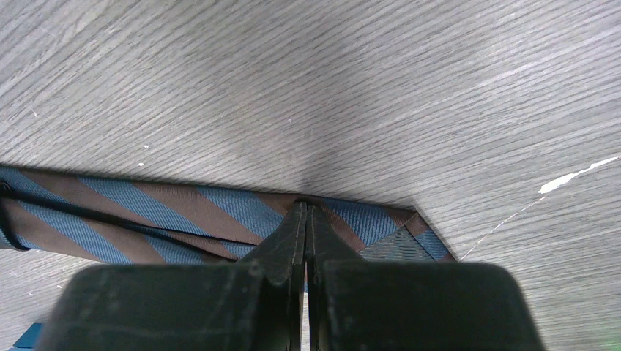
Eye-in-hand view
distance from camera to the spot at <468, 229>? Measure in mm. 146 millimeters.
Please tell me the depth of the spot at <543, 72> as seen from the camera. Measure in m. 0.105 meters.
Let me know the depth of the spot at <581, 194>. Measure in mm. 127 millimeters.
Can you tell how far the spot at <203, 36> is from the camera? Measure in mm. 115 millimeters.
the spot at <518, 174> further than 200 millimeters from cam Nope.
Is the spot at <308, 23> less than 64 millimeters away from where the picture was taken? Nope.
